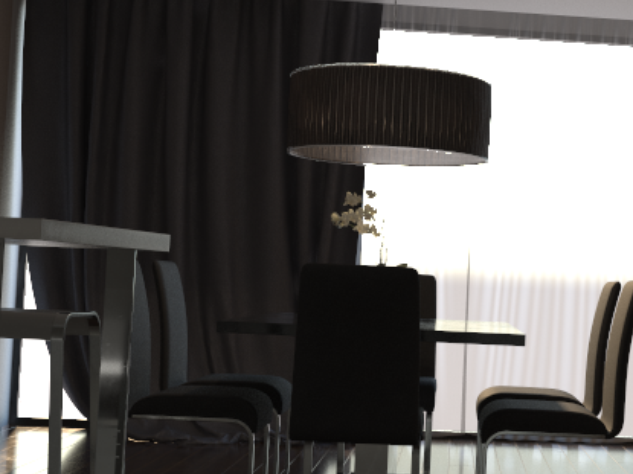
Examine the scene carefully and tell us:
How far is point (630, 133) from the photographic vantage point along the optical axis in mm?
8009

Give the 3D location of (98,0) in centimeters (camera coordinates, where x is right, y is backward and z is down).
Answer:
(-123, -786, -135)

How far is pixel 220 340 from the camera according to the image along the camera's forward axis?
308 inches

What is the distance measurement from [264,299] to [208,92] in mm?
1237

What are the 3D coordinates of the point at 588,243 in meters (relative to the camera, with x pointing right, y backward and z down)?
(1.65, -8.05, 0.04)

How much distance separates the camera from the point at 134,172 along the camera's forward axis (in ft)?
25.5

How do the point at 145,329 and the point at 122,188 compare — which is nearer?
the point at 145,329

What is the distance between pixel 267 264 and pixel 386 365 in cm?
364

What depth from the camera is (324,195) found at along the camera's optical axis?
7.94 m

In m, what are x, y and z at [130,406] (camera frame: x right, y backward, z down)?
(-0.66, -4.91, 0.60)

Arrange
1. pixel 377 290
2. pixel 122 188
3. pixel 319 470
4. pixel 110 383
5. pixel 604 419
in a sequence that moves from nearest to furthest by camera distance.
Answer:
pixel 110 383 → pixel 377 290 → pixel 604 419 → pixel 319 470 → pixel 122 188

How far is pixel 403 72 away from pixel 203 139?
3.07m

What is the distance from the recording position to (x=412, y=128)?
4.95 m

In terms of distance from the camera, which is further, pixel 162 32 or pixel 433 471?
pixel 162 32

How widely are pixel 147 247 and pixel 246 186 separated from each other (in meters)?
4.82

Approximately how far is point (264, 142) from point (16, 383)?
2.01 metres

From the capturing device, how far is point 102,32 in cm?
784

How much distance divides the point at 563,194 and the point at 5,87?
10.7ft

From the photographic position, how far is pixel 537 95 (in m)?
8.07

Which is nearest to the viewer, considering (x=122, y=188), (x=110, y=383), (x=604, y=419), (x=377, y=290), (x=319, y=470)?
(x=110, y=383)

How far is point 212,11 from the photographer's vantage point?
786 centimetres

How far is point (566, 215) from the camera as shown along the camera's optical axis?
8.06 meters

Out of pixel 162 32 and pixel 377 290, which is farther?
pixel 162 32
